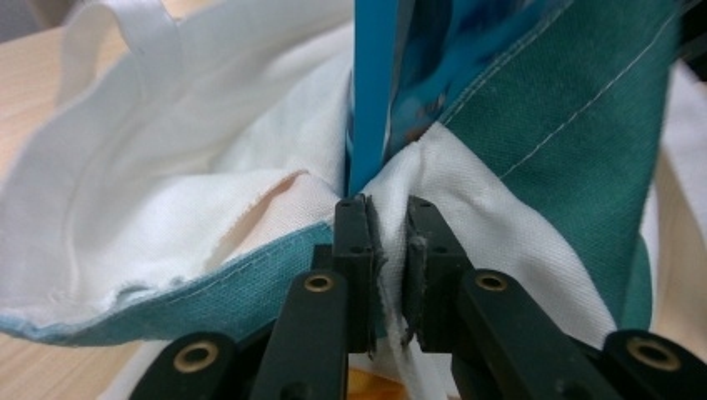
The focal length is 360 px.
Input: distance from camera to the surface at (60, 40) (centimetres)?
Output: Relative to the camera, the surface at (60, 40) sits at a depth of 31.8 cm.
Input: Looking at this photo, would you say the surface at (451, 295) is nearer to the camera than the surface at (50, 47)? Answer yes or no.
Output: yes
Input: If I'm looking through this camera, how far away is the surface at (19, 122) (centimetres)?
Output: The distance from the camera to the surface at (19, 122) is 25.2 cm.
